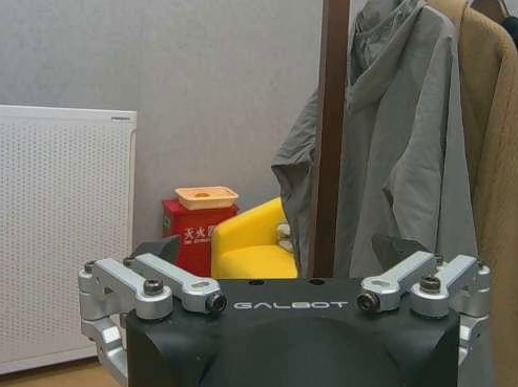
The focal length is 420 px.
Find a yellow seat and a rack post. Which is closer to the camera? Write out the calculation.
Yellow seat: pixel (246, 250), depth ≈ 199.8 cm
Rack post: pixel (334, 131), depth ≈ 69.6 cm
Comparison: 69.6 < 199.8
Answer: rack post
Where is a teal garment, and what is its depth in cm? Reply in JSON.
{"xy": [405, 178], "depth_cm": 48.1}
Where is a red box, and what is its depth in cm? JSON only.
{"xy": [194, 226], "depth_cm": 198.2}
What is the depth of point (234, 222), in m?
2.003
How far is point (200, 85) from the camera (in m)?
2.177
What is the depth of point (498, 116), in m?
0.496
